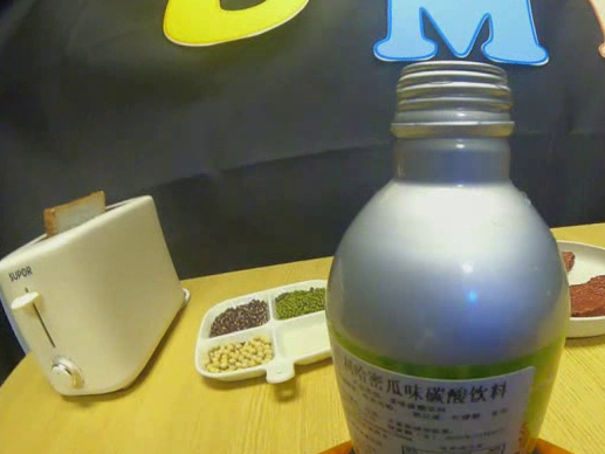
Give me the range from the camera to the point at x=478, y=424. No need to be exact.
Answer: Approximately 3 inches.
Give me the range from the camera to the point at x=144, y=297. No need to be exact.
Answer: Approximately 14 inches.
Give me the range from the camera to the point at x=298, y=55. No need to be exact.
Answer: Approximately 23 inches.
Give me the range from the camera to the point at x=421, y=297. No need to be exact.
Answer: Approximately 3 inches.
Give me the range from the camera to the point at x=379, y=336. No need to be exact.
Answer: Approximately 3 inches.
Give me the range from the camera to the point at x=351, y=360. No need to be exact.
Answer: Approximately 3 inches.
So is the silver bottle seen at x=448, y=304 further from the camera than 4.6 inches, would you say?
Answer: no
